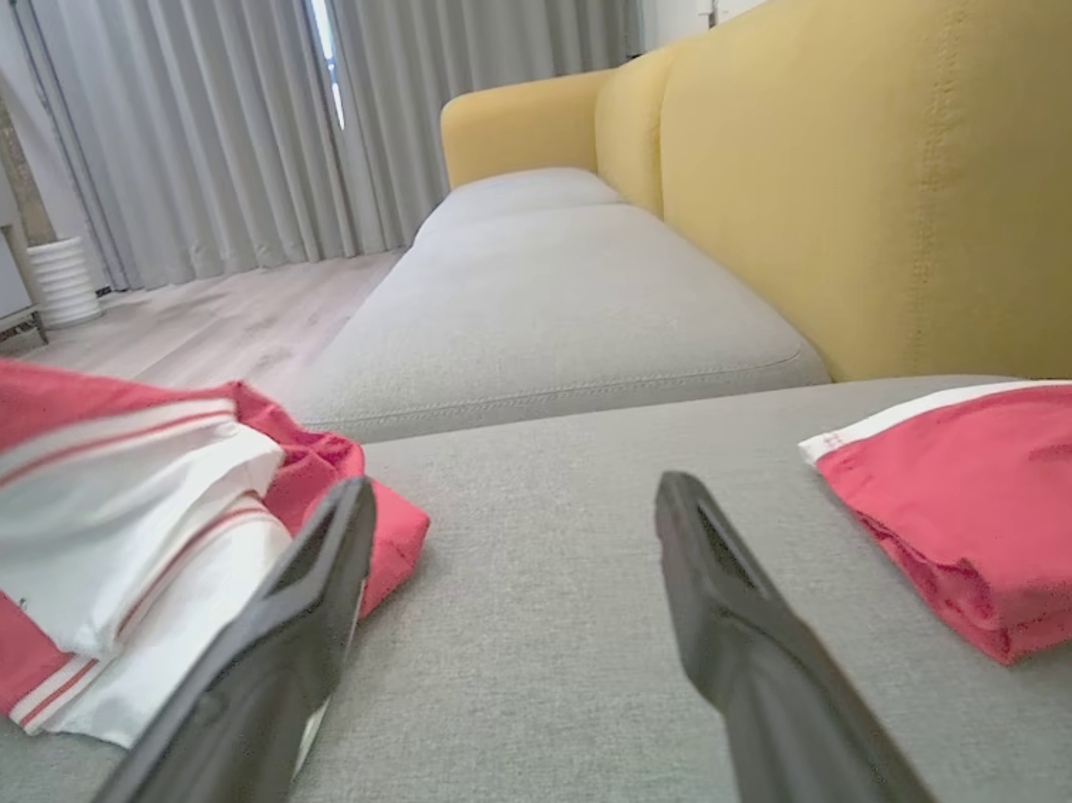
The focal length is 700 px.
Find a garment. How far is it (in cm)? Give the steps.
Location: (71, 508)
Edges: (34, 732), (74, 374)
Apparent span = √((74 - 34)² + (732 - 374)²) = 360 px
True span ≈ 15.0 cm
Distance from the camera = focal length × true span / apparent span = 700 × 15.0 / 360 = 29.2 cm
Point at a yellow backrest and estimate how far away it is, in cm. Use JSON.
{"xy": [976, 131], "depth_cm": 50.5}
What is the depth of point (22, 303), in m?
2.709
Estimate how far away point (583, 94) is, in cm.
254.9
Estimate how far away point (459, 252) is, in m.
1.159
